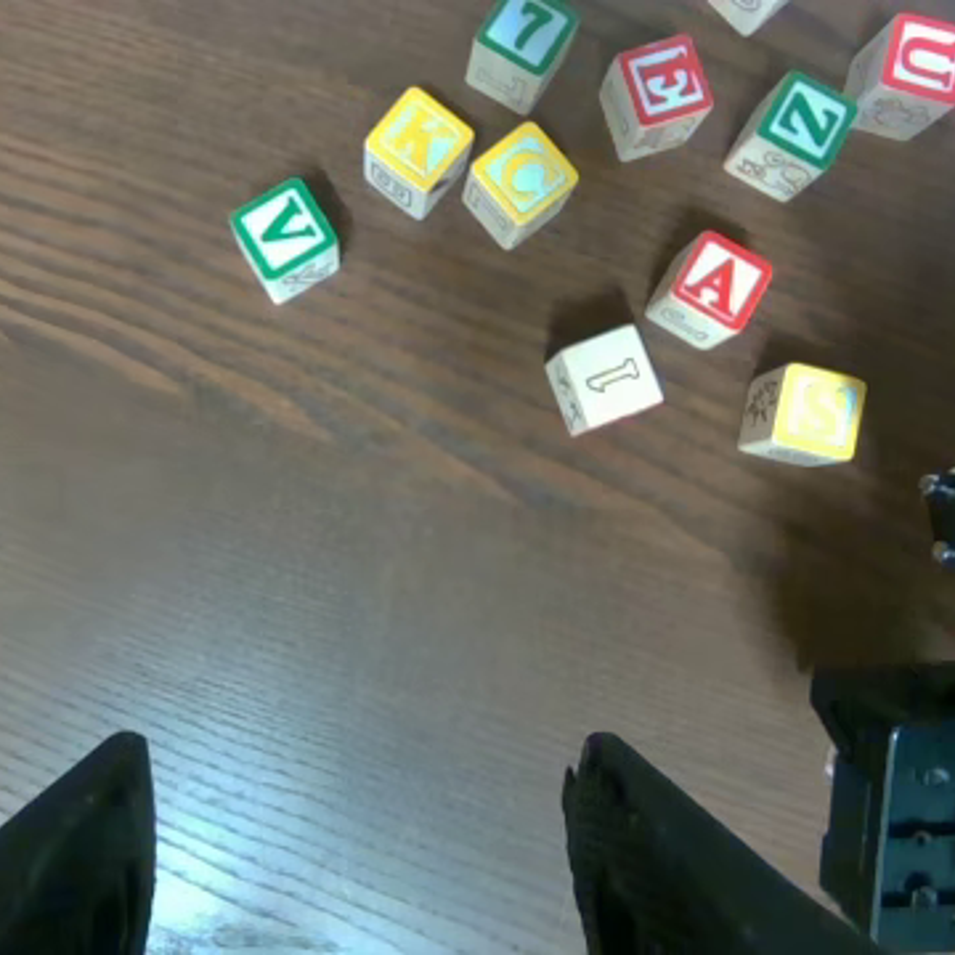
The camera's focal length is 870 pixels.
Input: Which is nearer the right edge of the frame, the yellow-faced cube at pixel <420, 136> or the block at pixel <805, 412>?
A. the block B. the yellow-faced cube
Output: A
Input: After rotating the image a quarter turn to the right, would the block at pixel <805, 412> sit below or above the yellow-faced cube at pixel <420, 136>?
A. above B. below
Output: B
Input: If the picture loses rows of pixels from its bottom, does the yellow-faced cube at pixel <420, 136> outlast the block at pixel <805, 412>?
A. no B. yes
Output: B
